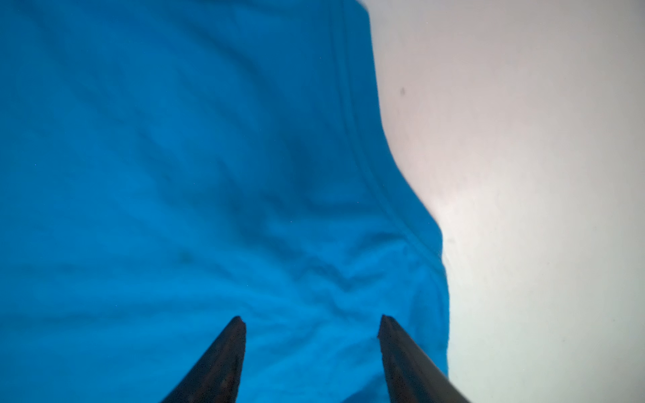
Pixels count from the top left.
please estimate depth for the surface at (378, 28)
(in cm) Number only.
13.0
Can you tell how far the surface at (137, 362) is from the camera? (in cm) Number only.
14.9
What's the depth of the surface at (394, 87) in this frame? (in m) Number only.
0.135
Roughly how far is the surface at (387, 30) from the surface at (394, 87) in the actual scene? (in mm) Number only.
30
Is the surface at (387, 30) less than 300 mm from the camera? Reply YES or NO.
YES
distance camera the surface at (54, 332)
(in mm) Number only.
144
